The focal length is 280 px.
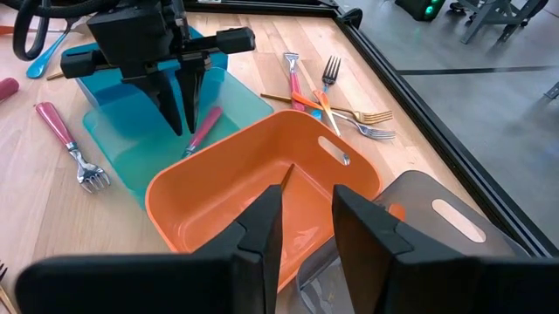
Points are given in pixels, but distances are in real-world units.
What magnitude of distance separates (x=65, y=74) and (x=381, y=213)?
30.6 centimetres

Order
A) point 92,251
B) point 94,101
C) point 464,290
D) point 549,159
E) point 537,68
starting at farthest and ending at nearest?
point 537,68 → point 549,159 → point 94,101 → point 92,251 → point 464,290

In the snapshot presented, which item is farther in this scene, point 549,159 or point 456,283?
point 549,159

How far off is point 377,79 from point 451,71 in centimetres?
251.9

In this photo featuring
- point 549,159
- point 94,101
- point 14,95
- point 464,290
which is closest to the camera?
point 464,290

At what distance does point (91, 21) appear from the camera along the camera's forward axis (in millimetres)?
208

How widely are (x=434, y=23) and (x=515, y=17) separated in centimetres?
87.5

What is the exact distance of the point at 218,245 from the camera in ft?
0.206

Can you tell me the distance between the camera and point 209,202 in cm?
32.0

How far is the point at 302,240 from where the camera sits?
12.33 inches

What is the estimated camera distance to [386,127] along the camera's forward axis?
47.0 centimetres

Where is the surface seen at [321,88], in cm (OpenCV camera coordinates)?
(7.9, -12.5, 51.5)

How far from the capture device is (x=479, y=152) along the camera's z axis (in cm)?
185.7

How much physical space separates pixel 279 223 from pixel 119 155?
33.0 cm

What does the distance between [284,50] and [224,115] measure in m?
0.244

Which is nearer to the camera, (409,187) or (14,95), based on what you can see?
(409,187)

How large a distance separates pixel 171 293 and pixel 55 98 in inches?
19.00

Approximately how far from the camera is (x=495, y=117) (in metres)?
2.177

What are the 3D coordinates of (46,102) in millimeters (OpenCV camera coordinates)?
(-311, -74, 378)

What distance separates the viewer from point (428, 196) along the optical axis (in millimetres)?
297

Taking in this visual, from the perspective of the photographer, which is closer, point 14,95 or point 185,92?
point 185,92

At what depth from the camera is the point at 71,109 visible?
0.388 metres

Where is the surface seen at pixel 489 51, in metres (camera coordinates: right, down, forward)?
(2.240, -1.118, 2.972)
